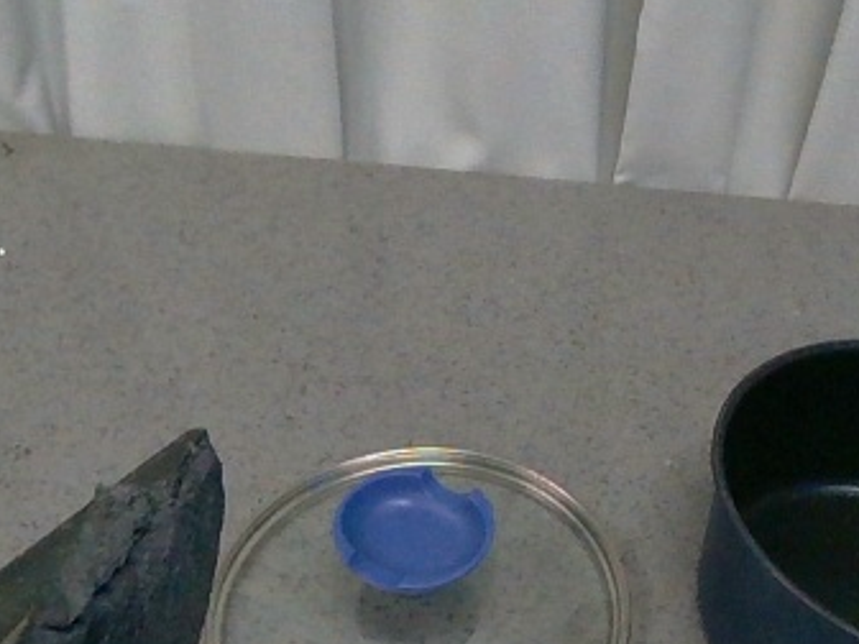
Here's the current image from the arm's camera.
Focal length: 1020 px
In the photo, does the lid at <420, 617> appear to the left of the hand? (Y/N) Y
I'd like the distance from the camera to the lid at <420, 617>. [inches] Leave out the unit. 16.3
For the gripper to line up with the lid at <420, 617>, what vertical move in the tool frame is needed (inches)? down: 10.1
